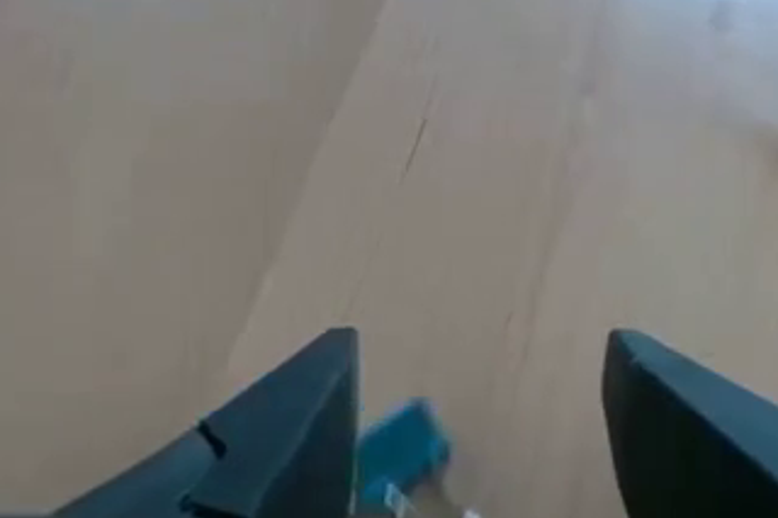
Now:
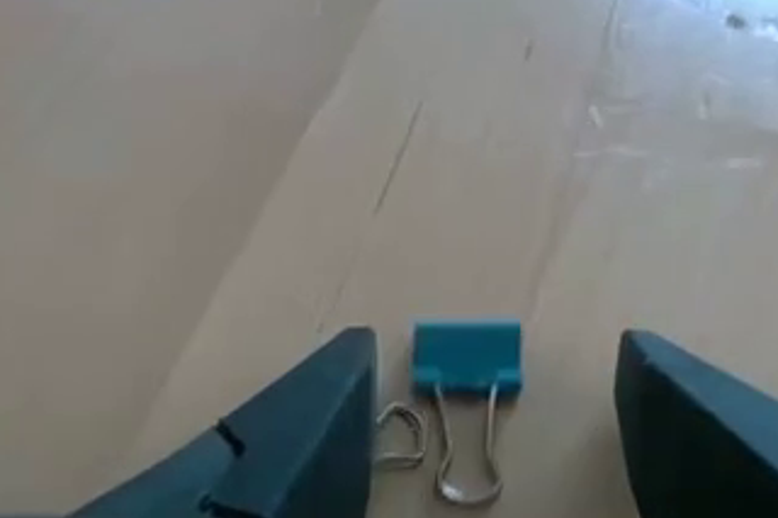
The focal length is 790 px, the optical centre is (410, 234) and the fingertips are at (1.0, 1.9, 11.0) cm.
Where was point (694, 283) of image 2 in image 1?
[678, 277]
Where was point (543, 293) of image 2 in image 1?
[542, 297]
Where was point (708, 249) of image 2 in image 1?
[692, 242]
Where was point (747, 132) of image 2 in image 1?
[728, 123]
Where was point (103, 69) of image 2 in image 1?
[129, 85]
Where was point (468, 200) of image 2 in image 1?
[472, 205]
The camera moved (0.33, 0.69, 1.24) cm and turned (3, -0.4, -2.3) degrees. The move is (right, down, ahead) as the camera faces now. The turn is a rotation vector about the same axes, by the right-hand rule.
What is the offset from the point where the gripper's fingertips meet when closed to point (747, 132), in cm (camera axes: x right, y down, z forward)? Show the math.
Same point in image 1: (728, 123)
Lens distortion: small
With the camera's turn undone = (728, 123) rotated by (-3, 0.4, 2.3) degrees = (736, 178)
Parallax in y = 178 - 132 = 46 px
Pixels from centre = 178 - 234 = -56 px
Depth = (focal length * move down - pixels from centre * move ahead) / parallax = (790 * 0.69 - (-56) * 1.24) / 46 = (545.1 - (-69.44)) / 46 = 614.54 / 46 = 13.4 cm
Right of the camera = (x - centre x) * depth / focal length = (747 - 410) * 13.4 / 790 = 5.7 cm
Down from the camera = (y - centre y) * depth / focal length = (132 - 234) * 13.4 / 790 = -1.7 cm
Offset = (right, down, depth) - fingertips = (5.7, -1.7, 13.4) - (1.0, 1.9, 11.0) = (4.7, -3.6, 2.4) cm
Between the fingers? no
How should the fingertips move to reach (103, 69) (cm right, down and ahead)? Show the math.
Same point in image 1: (129, 85)
Lens distortion: small
With the camera's turn undone = (129, 85) rotated by (-3, 0.4, 2.3) degrees = (143, 117)
Parallax in y = 117 - 69 = 48 px
Pixels from centre = 117 - 234 = -117 px
Depth = (focal length * move down - pixels from centre * move ahead) / parallax = (790 * 0.69 - (-117) * 1.24) / 48 = (545.1 - (-145.08)) / 48 = 690.18 / 48 = 14.4 cm
Right of the camera = (x - centre x) * depth / focal length = (103 - 410) * 14.4 / 790 = -5.6 cm
Down from the camera = (y - centre y) * depth / focal length = (69 - 234) * 14.4 / 790 = -3.0 cm
Offset = (right, down, depth) - fingertips = (-5.6, -3.0, 14.4) - (1.0, 1.9, 11.0) = (-6.6, -4.9, 3.4) cm
Between the fingers? no
